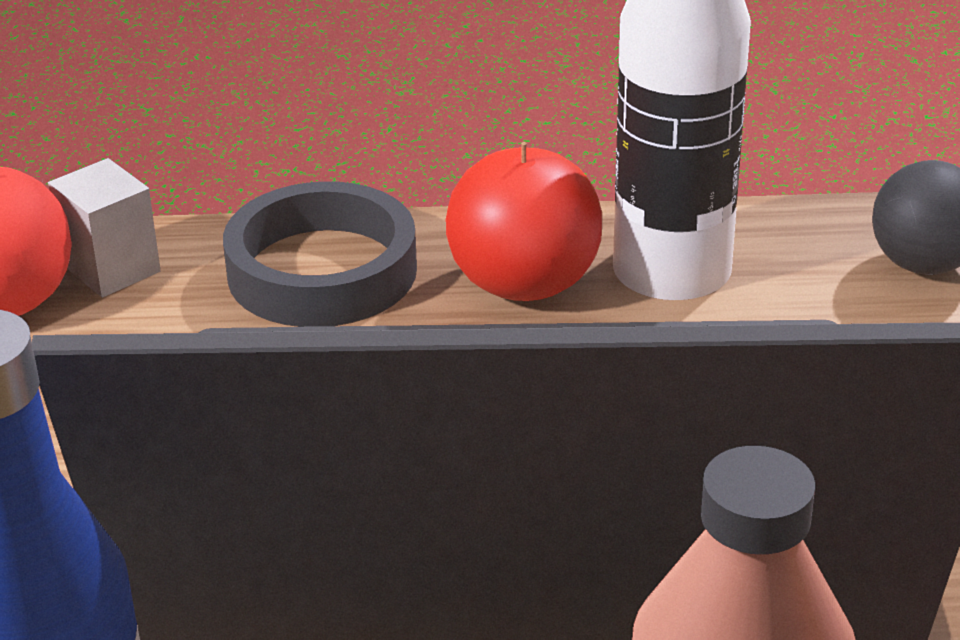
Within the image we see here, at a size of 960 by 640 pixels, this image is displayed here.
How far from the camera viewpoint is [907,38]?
2.679 meters

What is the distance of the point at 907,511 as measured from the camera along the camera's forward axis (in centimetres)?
64.8

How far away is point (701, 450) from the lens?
0.619m

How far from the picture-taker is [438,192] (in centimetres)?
236.4

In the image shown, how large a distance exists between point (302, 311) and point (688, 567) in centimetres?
41.3

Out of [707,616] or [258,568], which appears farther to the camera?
[258,568]

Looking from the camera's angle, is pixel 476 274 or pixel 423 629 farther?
pixel 476 274

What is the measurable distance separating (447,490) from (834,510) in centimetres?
13.4

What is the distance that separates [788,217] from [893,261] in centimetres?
7.3

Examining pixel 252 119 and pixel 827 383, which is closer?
pixel 827 383

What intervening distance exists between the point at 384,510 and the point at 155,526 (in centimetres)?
8.1

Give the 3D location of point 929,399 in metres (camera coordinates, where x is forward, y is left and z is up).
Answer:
(0.598, -0.144, -0.025)

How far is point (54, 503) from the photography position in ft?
1.779

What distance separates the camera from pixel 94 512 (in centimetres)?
64.6

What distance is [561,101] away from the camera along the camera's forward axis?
8.357 ft

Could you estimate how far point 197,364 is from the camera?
1.907ft

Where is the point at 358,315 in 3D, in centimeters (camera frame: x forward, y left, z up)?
(91.2, 5.9, 0.2)
